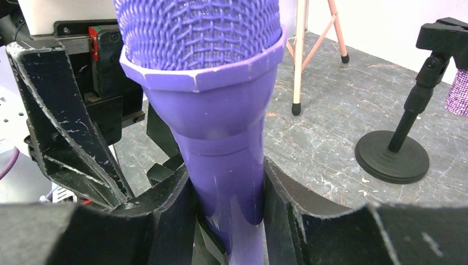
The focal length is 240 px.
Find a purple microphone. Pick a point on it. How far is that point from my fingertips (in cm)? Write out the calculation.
Where the fingertips would meet: at (230, 160), depth ≈ 15.0 cm
Purple microphone: at (457, 97), depth ≈ 26.5 cm
Forward = object depth - fingertip depth = 26.5 - 15.0 = 11.5 cm
Right of the fingertips ≈ 25.3 cm
Down from the fingertips ≈ -5.6 cm
Straight-line distance = √(forward² + right² + down²) = √(11.5² + 25.3² + (-5.6)²) = 28.3 cm
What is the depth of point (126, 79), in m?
0.173
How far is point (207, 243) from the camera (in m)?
0.121
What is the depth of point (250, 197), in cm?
10.3
